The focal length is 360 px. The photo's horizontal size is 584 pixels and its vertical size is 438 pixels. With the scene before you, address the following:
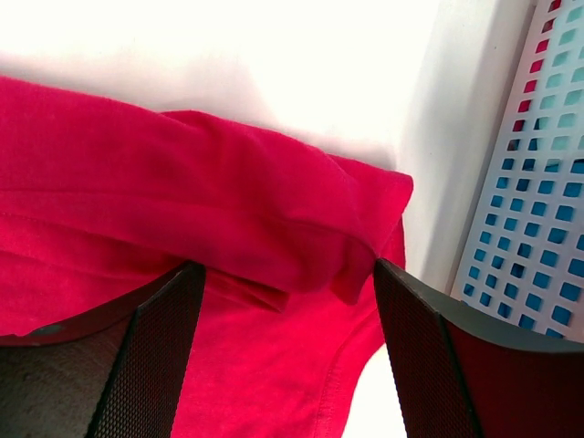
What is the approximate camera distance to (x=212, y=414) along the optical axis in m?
0.17

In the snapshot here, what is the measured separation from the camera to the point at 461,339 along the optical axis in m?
0.07

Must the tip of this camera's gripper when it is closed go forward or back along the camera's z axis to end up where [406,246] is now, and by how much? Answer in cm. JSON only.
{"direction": "forward", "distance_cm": 5.3}

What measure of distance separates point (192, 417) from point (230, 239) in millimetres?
95

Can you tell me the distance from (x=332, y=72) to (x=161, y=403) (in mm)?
145

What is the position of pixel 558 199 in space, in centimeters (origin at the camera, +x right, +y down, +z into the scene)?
(11.8, -0.9, 15.7)

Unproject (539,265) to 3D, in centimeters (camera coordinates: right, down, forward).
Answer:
(11.1, 2.1, 15.9)

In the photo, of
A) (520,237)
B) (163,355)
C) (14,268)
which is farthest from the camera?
(520,237)

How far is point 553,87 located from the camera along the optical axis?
0.17 metres

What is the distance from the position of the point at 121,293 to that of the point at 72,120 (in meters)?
0.07

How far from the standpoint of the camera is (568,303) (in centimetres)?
14.3

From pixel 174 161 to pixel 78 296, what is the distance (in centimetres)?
6.7

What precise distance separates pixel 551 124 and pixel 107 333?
0.20m

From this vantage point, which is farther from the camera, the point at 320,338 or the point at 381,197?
the point at 320,338

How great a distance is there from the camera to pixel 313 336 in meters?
0.19

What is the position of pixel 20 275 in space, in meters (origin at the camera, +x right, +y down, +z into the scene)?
(-0.099, 0.020, 0.128)

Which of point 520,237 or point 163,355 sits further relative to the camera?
point 520,237

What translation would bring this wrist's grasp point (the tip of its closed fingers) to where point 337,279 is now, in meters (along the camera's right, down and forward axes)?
(0.022, 0.009, 0.009)

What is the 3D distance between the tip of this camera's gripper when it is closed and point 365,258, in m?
0.03

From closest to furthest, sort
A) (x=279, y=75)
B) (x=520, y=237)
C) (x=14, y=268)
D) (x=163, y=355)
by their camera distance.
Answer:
(x=163, y=355) < (x=14, y=268) < (x=279, y=75) < (x=520, y=237)

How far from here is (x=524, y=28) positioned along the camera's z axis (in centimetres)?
20.2

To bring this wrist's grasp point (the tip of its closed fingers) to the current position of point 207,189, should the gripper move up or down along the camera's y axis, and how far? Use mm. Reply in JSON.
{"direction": "up", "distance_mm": 29}

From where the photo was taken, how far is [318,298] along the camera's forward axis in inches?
7.07

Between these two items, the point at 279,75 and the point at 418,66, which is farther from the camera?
the point at 418,66

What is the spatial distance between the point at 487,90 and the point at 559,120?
0.158 feet

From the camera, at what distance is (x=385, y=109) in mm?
177

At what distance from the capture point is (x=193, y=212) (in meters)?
0.13
